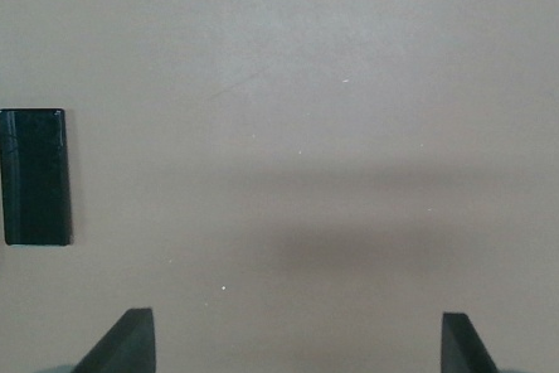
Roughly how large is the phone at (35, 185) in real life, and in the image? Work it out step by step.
Physical size ≈ 15.5 cm
Endpoints: (30, 108), (39, 243)
Size in the image = √((39 - 30)² + (243 - 108)²) = 135 px
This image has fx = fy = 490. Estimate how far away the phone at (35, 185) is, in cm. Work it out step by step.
Distance from the camera = focal length · physical size / size in the image = 490 · 15.5 / 135 = 56.3 cm
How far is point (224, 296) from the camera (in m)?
0.572
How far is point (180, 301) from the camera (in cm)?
57.3
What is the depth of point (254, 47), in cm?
54.0
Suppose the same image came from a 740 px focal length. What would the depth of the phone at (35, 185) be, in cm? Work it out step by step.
Distance from the camera = focal length · physical size / size in the image = 740 · 15.5 / 135 = 85.0 cm
